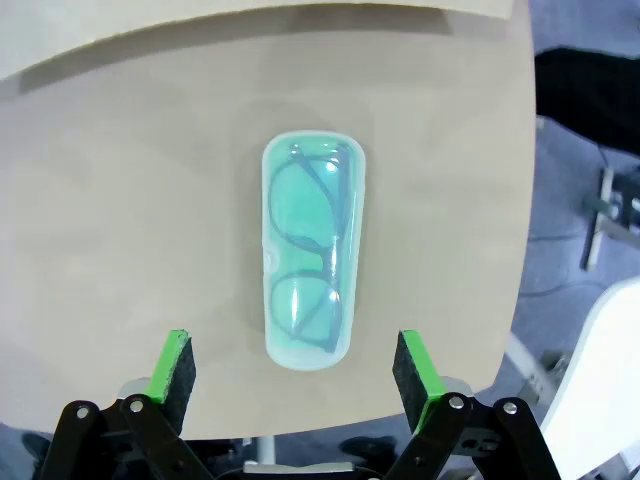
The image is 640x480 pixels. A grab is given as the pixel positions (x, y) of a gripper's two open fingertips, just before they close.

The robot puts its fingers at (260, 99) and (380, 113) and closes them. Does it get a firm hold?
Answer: No

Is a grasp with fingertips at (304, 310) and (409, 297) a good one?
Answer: No

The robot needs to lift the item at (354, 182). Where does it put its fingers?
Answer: [[246, 252], [368, 251]]

